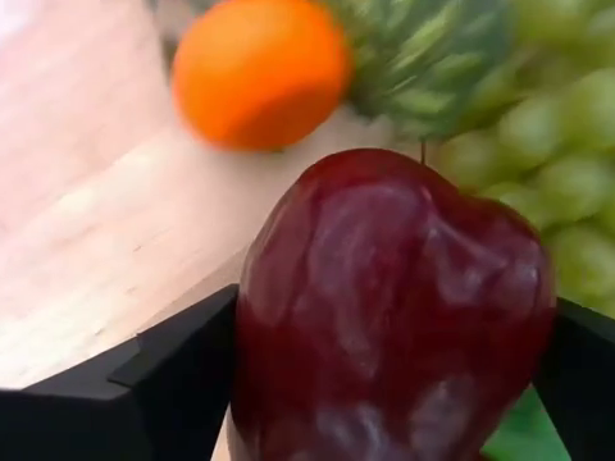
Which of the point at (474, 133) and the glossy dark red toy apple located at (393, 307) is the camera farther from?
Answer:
The point at (474, 133) is the farther one.
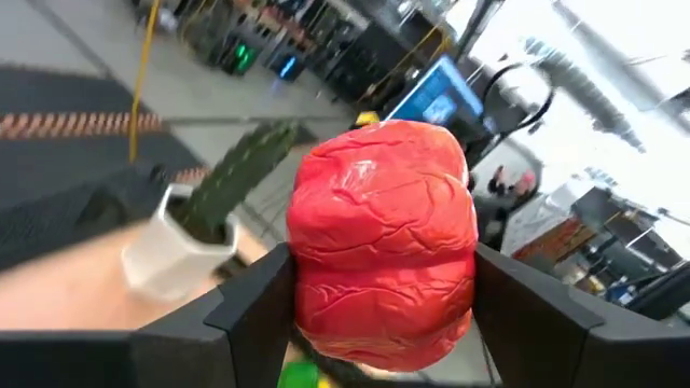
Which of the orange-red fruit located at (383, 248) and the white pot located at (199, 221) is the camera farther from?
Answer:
The white pot is the farther one.
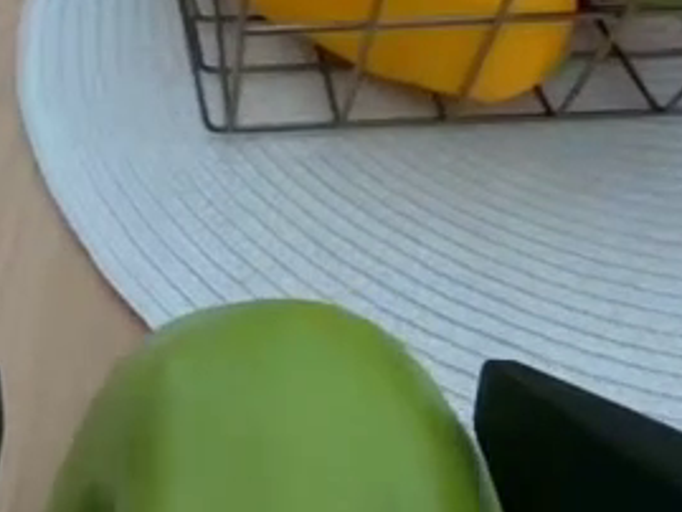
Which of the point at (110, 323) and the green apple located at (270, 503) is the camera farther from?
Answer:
The point at (110, 323) is the farther one.
